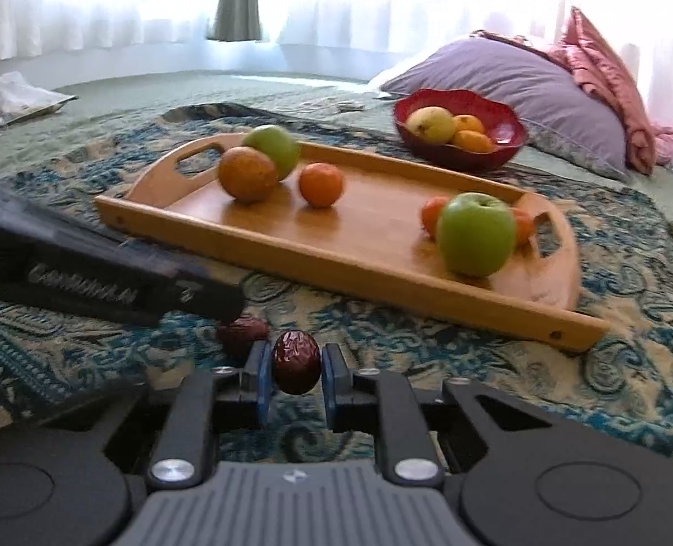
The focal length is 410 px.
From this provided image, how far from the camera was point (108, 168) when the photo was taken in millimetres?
417

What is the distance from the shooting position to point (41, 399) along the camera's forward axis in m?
0.152

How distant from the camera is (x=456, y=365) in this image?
0.720 ft

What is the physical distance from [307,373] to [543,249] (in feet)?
0.904

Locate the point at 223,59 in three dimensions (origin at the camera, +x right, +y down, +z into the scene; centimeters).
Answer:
(-53.0, -102.7, 177.2)

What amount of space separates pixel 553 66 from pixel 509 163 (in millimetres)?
561

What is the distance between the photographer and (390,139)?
25.04 inches

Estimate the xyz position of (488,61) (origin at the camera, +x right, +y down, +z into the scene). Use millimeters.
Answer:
(409, -538, 934)

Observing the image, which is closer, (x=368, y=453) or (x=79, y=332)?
(x=368, y=453)

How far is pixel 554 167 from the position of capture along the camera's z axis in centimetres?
70.0

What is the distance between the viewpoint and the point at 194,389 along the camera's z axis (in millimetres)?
83

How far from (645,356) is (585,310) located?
0.059 metres

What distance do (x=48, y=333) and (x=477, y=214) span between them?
27.0 cm

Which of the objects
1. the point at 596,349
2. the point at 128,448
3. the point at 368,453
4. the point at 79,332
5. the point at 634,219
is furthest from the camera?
the point at 634,219

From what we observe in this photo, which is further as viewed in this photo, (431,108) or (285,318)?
(431,108)

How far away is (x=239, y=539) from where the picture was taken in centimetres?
4.4

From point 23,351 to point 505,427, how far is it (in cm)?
22.3

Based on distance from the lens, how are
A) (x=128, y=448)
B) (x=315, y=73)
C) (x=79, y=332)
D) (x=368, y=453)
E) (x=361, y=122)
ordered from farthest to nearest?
(x=315, y=73), (x=361, y=122), (x=79, y=332), (x=368, y=453), (x=128, y=448)

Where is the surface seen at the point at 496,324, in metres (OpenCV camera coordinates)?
(0.097, 0.031, 0.238)

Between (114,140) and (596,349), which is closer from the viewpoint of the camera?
(596,349)

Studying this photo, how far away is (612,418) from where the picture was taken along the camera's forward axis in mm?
166

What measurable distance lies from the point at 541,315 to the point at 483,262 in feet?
0.185

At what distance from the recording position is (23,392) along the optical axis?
152mm
